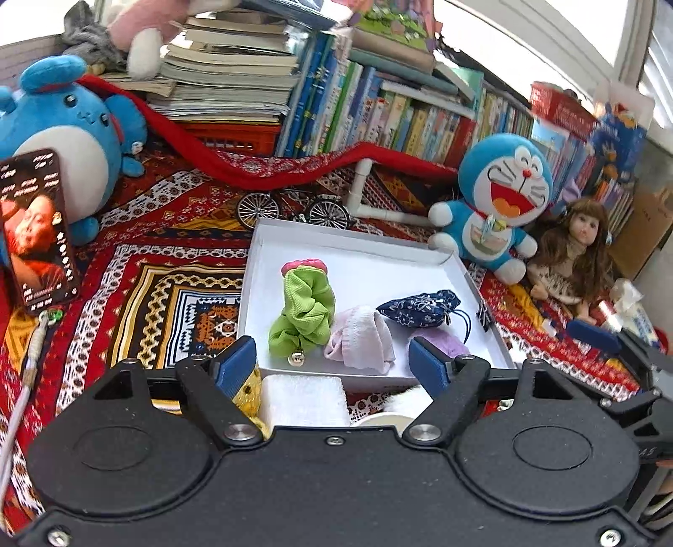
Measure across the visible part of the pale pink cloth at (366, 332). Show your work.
Actual size: about 5.8 cm
Edges: (355, 368), (374, 308)
Size in the image = sqrt((374 - 355)^2 + (368 - 308)^2) = 63 px
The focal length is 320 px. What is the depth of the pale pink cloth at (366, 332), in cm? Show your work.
Depth = focal length * actual size / size in the image = 320 * 5.8 / 63 = 29.5 cm
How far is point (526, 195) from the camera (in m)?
0.421
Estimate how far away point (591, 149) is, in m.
0.634
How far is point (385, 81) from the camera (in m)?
0.458
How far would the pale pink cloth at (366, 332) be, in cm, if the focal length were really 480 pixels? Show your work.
Depth = focal length * actual size / size in the image = 480 * 5.8 / 63 = 44.2 cm
